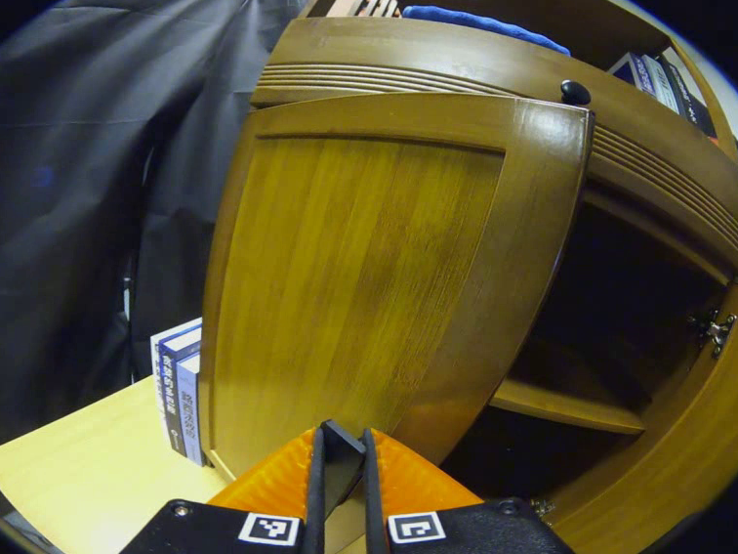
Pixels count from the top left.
Question: Depth estimate for the spot at pixel (266,387), please. Report lengths in cm. Roughly is fine.
Answer: Somewhere near 21 cm.

Question: The spot at pixel (379,152) is how far from the camera (cm)? Roughly is fine.
Answer: The spot at pixel (379,152) sits about 15 cm away.

Question: Depth to the spot at pixel (143,442), please. Report lengths in cm. Roughly is fine.
Answer: The camera is 35 cm from the spot at pixel (143,442).

Question: What distance is the spot at pixel (434,317) from the camera at (cm)? Roughly is fine.
Answer: Roughly 14 cm.

Question: the spot at pixel (143,267) further than 100 cm from cam
(yes/no)
Answer: No.

Question: Tell me: the spot at pixel (277,191) or the spot at pixel (147,312), which is nearer the camera?
Answer: The closer one is the spot at pixel (277,191).

